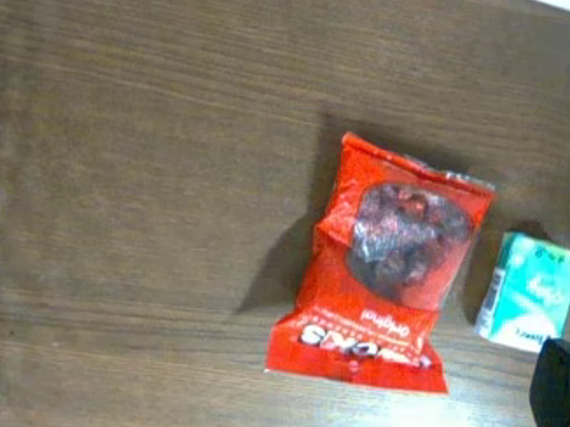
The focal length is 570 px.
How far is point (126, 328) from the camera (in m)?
0.39
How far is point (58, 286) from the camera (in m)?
0.38
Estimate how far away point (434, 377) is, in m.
0.38
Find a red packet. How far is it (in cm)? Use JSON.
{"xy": [406, 209], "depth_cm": 36.9}
